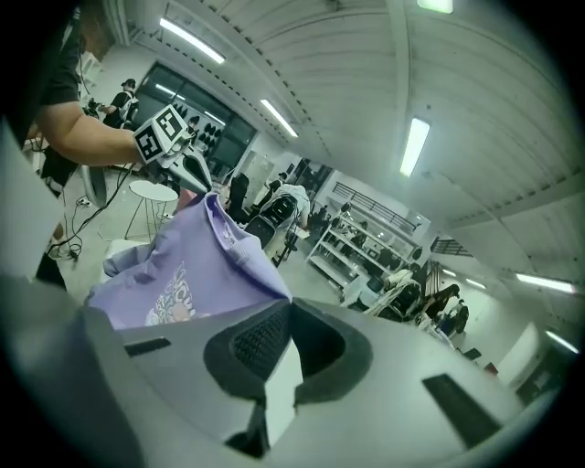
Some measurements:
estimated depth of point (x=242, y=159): 407.6cm
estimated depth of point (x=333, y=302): 237.8cm
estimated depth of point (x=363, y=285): 205.0cm
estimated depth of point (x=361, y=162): 294.4cm
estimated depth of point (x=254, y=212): 241.2cm
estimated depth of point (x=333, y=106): 174.8cm
